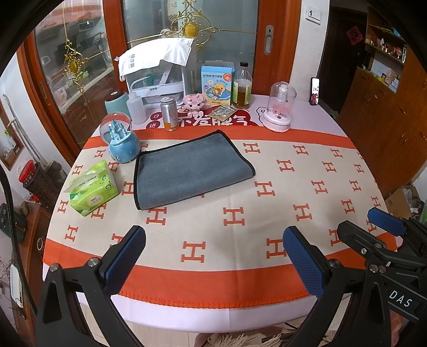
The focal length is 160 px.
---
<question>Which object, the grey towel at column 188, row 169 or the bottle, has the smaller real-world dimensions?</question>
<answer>The bottle</answer>
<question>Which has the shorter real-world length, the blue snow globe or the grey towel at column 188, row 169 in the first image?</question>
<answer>The blue snow globe</answer>
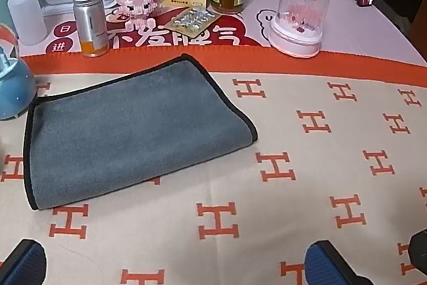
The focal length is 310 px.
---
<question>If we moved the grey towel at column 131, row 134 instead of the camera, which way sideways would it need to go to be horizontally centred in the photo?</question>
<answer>Right</answer>
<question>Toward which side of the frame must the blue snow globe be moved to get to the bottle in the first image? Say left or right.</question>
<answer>Right</answer>
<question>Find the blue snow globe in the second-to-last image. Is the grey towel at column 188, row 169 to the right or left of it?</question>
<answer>Right</answer>
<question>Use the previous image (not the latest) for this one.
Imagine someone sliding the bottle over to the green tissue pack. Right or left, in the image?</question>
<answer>Left</answer>
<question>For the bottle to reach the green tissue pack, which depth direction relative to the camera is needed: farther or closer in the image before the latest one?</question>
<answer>Closer</answer>
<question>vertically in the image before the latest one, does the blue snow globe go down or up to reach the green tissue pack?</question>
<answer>Down</answer>
